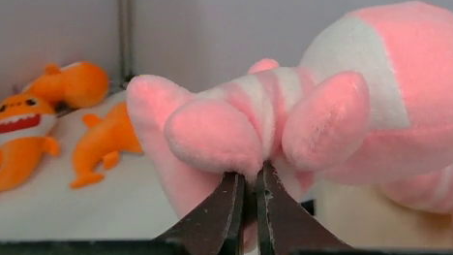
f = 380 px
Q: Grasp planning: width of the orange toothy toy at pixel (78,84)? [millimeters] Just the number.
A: 89
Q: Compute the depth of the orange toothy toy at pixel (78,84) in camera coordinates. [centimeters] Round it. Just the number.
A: 85
